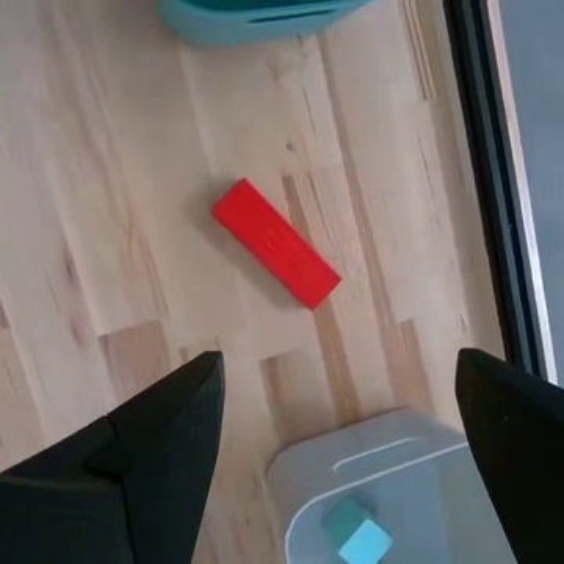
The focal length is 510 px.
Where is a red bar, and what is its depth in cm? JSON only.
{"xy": [276, 243], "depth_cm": 31.7}
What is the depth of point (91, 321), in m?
0.30
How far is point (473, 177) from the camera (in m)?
0.37
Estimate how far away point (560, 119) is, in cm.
141.2
